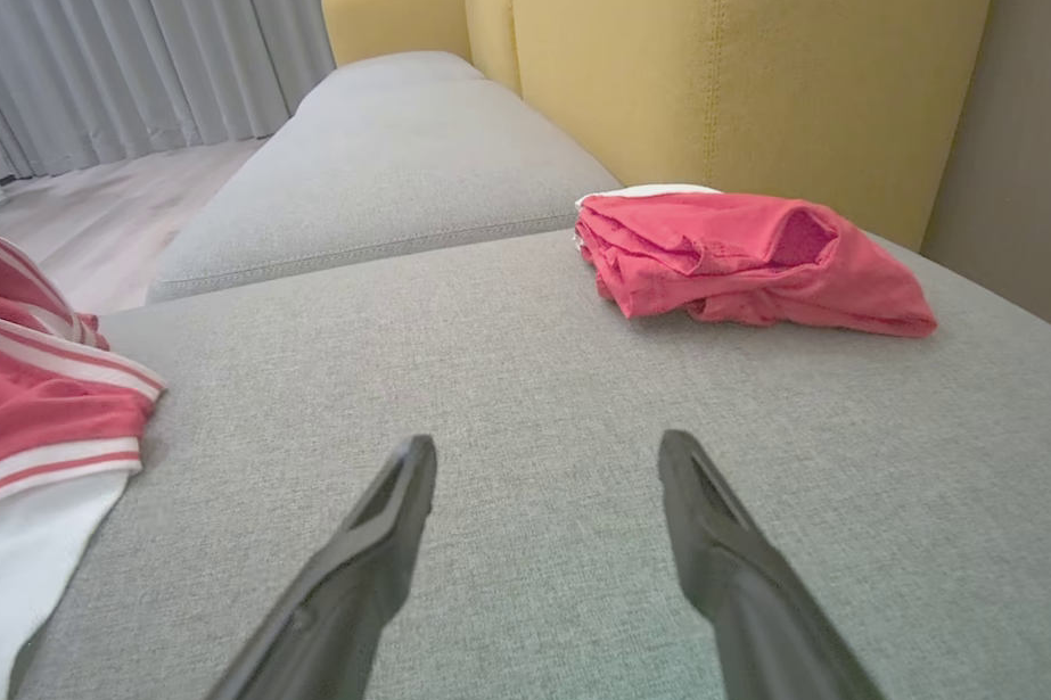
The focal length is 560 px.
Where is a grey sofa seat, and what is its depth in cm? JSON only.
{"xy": [415, 163], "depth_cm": 68.6}
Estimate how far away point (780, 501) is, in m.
0.20
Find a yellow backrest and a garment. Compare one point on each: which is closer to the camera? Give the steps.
Yellow backrest: at (748, 72), depth ≈ 51.2 cm
Garment: at (753, 260), depth ≈ 26.2 cm
Depths: 26.2 < 51.2
Answer: garment
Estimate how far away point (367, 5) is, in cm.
227.4
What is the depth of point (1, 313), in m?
0.27
